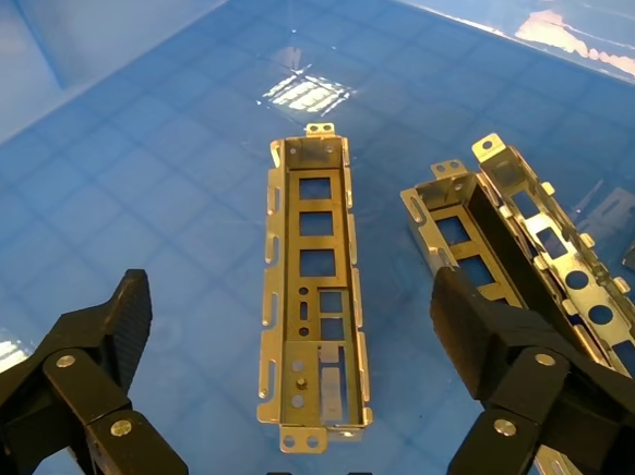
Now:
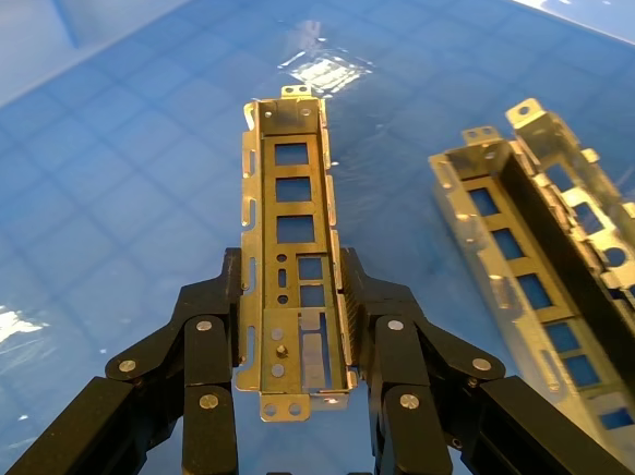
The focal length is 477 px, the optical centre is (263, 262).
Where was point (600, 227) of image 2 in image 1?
[563, 251]
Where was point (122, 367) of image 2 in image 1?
on the gripper
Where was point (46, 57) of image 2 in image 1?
[34, 99]
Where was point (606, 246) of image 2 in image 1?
[569, 270]
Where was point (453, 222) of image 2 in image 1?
[426, 253]
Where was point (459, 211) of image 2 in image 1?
[430, 244]
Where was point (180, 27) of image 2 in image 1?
[163, 64]
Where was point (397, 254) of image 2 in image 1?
[376, 283]
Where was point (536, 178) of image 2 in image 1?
[501, 209]
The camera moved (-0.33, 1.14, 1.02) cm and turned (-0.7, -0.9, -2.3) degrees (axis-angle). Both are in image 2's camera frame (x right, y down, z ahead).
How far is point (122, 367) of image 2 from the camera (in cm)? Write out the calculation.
Match in image 1: it moves with the camera, so can't triangulate
Estimated depth ~ 10.9 cm
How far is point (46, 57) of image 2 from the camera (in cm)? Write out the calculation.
Match in image 1: (34, 99)
Lens distortion: small
Corrected for the turn = (34, 99) rotated by (0.7, 0.9, 2.3) degrees = (49, 85)
Shift in y = 85 - 57 = 28 px
Pixels from centre = 85 - 262 = -177 px
Depth = (focal length * move down - pixels from centre * move ahead) / shift = (477 * 1.14 - (-177) * 1.02) / 28 = (543.78 - (-180.54)) / 28 = 724.32 / 28 = 25.9 cm
